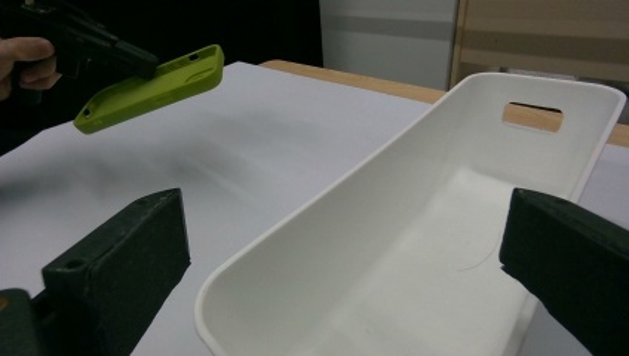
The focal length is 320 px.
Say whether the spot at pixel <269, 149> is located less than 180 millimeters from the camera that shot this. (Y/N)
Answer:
N
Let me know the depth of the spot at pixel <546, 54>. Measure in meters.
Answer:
1.201 meters
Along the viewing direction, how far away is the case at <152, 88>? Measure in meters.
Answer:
0.321 meters
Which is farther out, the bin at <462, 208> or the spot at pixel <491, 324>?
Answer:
the bin at <462, 208>
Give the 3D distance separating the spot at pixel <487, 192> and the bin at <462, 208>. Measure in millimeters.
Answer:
34 millimeters
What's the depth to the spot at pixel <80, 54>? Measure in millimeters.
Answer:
306 millimeters
